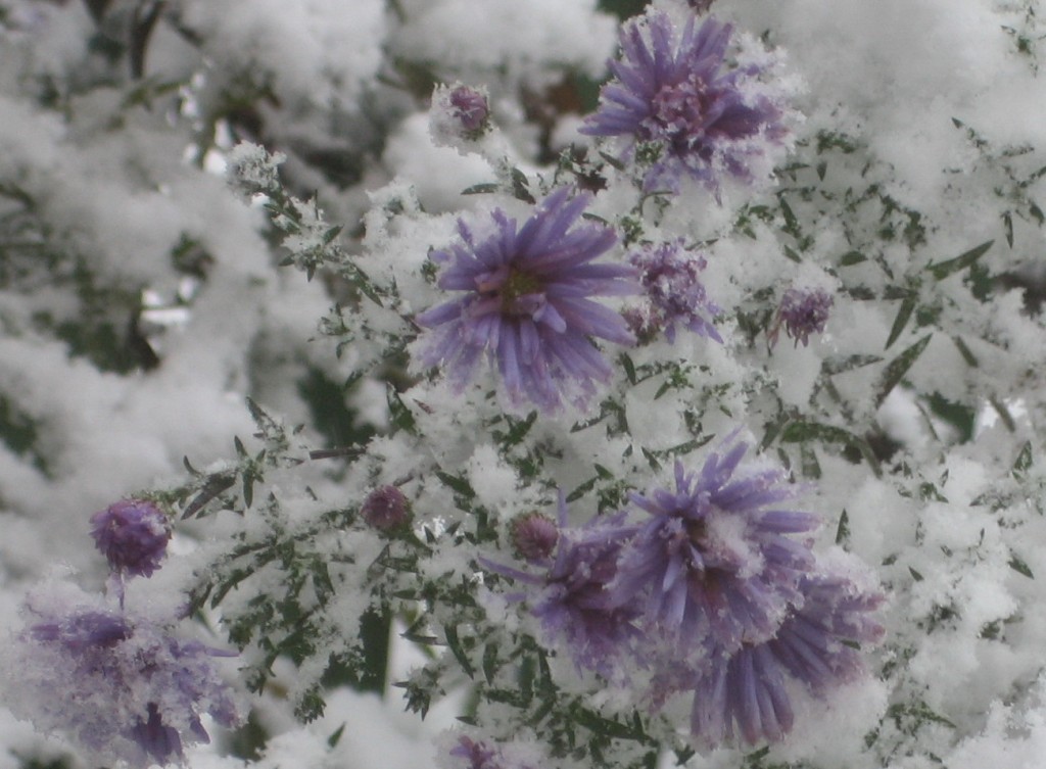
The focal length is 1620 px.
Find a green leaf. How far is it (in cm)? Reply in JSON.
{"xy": [900, 369], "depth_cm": 26.6}
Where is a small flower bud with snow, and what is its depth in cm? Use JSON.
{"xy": [132, 536], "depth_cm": 21.6}
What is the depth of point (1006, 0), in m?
0.267
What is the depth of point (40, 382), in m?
0.359
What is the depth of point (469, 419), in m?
0.236
